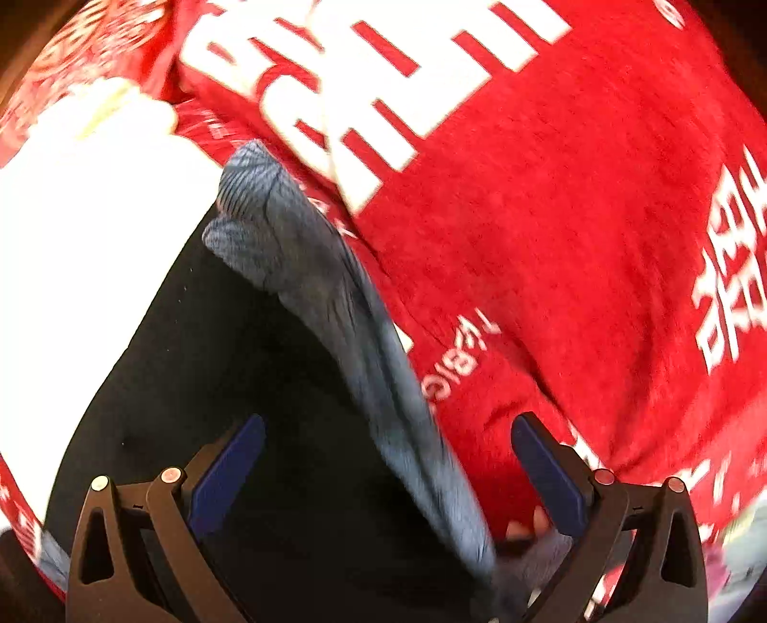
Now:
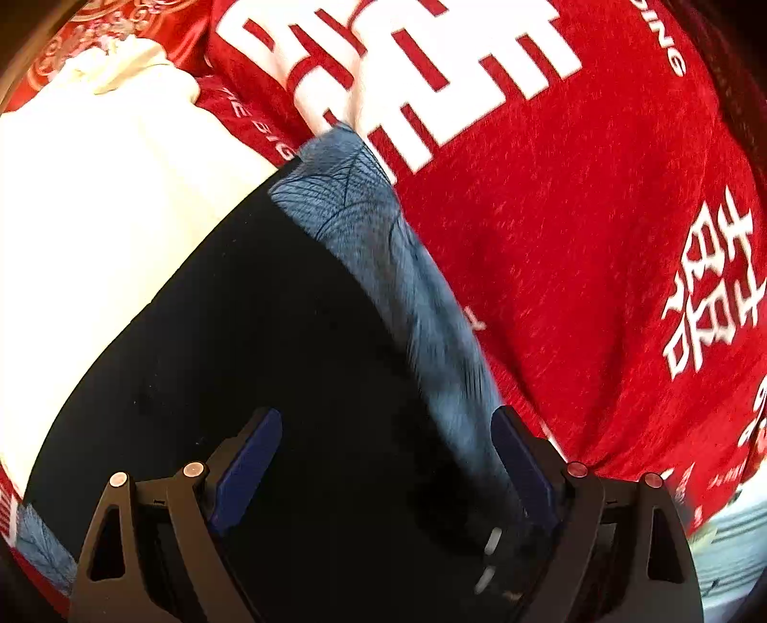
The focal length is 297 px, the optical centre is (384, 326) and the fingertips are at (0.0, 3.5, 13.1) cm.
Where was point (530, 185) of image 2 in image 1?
[529, 168]
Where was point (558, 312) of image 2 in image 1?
[577, 308]
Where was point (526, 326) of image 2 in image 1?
[543, 326]
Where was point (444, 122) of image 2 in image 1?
[422, 111]
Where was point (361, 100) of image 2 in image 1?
[329, 103]
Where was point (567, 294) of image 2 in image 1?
[585, 288]
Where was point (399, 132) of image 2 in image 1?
[374, 130]
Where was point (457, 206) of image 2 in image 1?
[449, 201]
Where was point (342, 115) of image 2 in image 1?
[314, 121]
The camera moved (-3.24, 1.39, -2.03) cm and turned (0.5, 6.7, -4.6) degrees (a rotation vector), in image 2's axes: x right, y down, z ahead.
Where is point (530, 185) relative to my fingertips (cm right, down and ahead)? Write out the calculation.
Same point in image 1: (529, 168)
Lens distortion: significant, but it mostly cancels in the depth
Corrected for the turn = (529, 168) rotated by (-0.5, -6.7, 4.6) degrees = (499, 189)
Parallax in x = 499 − 530 = -31 px
Pixels from centre = 499 − 384 = 115 px
Depth = (focal length × move right − pixels from centre × move ahead) ÷ parallax = (297 × (-3.24) − 115 × (-2.03)) ÷ (-31) = (-962.28 − (-233.45)) ÷ (-31) = -728.83 ÷ (-31) = 23.5 cm
Right of the camera ≈ 13.9 cm
Down from the camera ≈ -13.5 cm
Offset = (right, down, depth) − fingertips = (13.9, -13.5, 23.5) − (0.0, 3.5, 13.1) = (13.9, -17.0, 10.4) cm
Is that point where the fingertips would close? no
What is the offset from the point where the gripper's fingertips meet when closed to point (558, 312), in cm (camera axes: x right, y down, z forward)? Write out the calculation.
Same point in image 1: (577, 308)
Lens distortion: too large to triangulate
Depth ≈ 28.4 cm
Right of the camera ≈ 18.9 cm
Down from the camera ≈ -1.6 cm
Offset = (right, down, depth) − fingertips = (18.9, -1.6, 28.4) − (0.0, 3.5, 13.1) = (18.9, -5.1, 15.3) cm
Is that point where the fingertips would close? no
